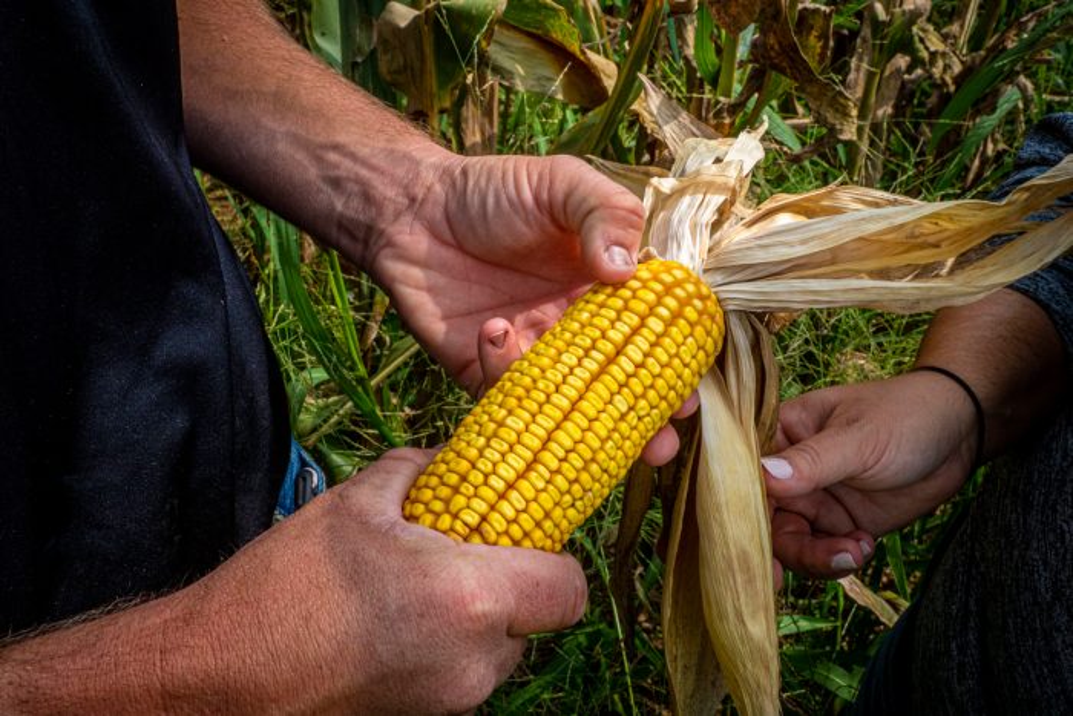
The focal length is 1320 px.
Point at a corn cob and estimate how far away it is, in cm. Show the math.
Location: (572, 413)
Edges: (446, 532), (704, 284)
Span in the image = √((704 - 446)² + (532 - 284)²) = 358 px
Physical span ≈ 14.5 cm
Depth = focal length × physical span / span in the image = 1320 × 14.5 / 358 = 53.5 cm
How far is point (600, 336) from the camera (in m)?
0.546
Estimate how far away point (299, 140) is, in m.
0.645
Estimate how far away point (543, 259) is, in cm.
63.6
